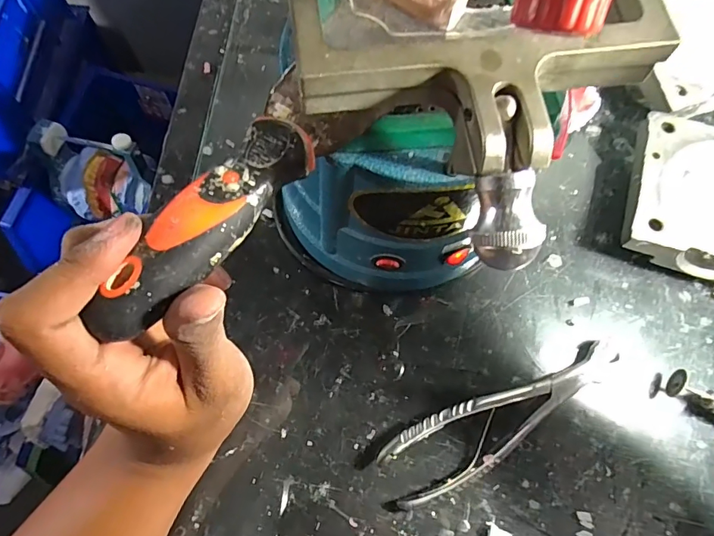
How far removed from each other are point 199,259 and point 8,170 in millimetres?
366

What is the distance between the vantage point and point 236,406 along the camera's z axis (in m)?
0.218

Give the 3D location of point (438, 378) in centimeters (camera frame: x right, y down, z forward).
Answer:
(5.9, 8.0, 32.9)

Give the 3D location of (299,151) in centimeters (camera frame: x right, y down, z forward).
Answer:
(-2.5, -4.9, 19.4)

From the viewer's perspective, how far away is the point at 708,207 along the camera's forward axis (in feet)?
1.106

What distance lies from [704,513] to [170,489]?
34.2 centimetres

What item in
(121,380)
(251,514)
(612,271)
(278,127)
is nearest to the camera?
(121,380)

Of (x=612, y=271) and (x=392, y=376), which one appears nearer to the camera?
(x=392, y=376)

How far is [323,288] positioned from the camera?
348 mm

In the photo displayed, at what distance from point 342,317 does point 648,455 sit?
23.4cm

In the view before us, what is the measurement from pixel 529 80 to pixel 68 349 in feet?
0.601

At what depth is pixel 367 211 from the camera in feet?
0.846

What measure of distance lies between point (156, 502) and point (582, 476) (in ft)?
0.886

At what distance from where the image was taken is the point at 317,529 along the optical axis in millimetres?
295

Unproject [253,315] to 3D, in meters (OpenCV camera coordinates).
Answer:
(-0.078, 0.036, 0.340)

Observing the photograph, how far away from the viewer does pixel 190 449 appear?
221 mm

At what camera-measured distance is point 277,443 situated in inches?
12.30

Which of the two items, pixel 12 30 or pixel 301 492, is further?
pixel 12 30

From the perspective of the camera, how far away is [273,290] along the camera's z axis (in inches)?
13.67

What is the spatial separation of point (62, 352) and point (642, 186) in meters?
0.375

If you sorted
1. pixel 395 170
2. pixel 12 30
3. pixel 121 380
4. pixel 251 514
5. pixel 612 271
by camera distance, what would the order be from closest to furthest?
pixel 121 380 < pixel 395 170 < pixel 251 514 < pixel 612 271 < pixel 12 30

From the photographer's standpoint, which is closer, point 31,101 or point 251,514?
point 251,514

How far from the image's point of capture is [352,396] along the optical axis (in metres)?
0.323
